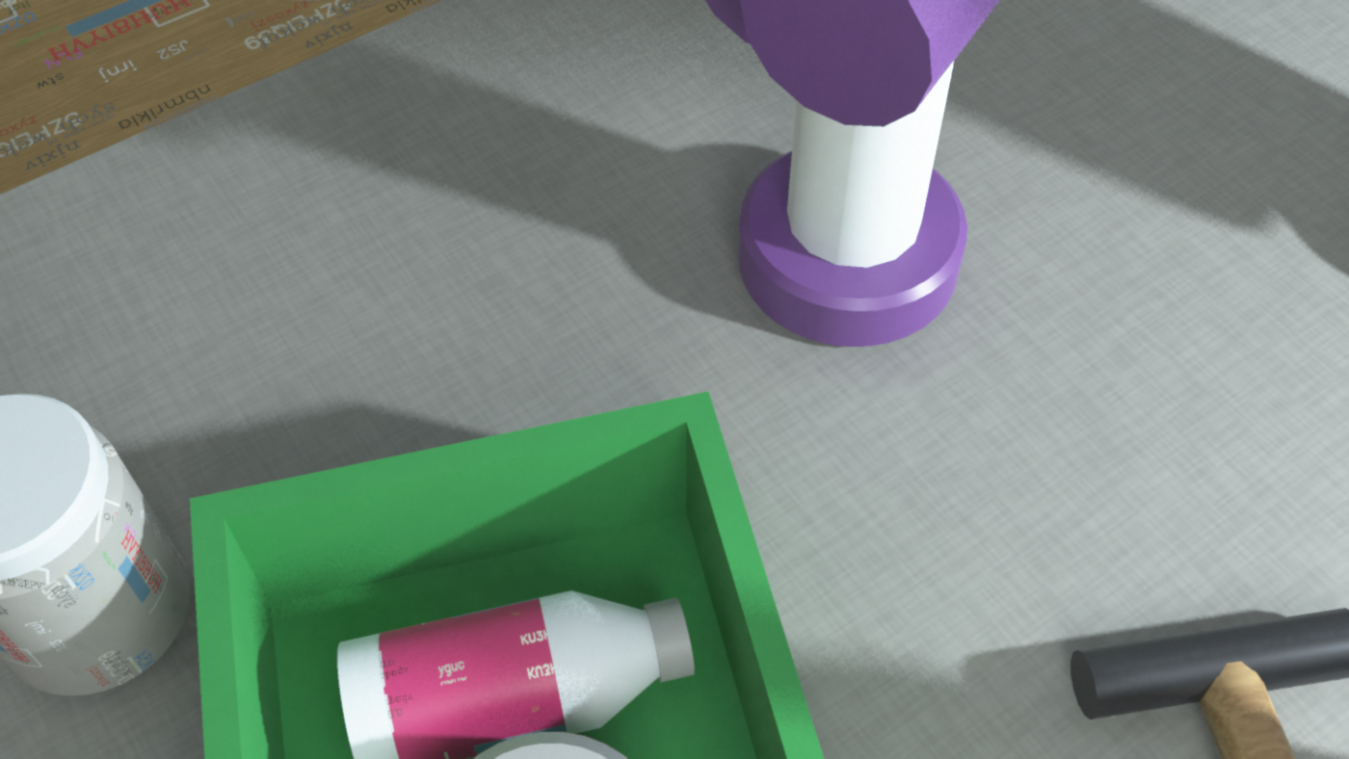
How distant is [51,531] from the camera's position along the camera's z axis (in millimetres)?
484

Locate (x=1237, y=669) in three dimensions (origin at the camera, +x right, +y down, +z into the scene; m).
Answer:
(0.214, 0.111, 0.542)

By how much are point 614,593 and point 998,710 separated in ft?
0.526

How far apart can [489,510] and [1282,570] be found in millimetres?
330

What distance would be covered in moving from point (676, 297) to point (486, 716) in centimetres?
24.2

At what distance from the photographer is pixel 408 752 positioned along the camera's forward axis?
0.512 m

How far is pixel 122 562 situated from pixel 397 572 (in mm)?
112

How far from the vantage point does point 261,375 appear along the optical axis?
65.6cm

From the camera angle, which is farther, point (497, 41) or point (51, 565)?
point (497, 41)

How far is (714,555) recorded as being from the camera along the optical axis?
0.548 metres

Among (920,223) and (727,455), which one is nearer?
(727,455)

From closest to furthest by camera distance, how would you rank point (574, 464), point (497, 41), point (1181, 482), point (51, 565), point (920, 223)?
point (51, 565)
point (574, 464)
point (1181, 482)
point (920, 223)
point (497, 41)

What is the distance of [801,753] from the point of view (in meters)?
0.474

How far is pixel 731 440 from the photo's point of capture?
0.633m

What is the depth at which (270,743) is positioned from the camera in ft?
1.728

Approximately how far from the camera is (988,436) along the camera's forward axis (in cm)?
63.3

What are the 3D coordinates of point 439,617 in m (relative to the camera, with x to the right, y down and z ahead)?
(-0.096, 0.097, 0.582)

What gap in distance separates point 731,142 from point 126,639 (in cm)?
37.9

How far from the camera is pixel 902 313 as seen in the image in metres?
0.643

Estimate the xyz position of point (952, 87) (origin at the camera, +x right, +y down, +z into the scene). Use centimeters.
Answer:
(14.8, -15.6, 76.0)

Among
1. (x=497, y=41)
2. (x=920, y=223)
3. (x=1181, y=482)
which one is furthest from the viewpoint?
(x=497, y=41)

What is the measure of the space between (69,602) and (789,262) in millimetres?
329

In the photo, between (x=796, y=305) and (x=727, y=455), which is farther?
(x=796, y=305)
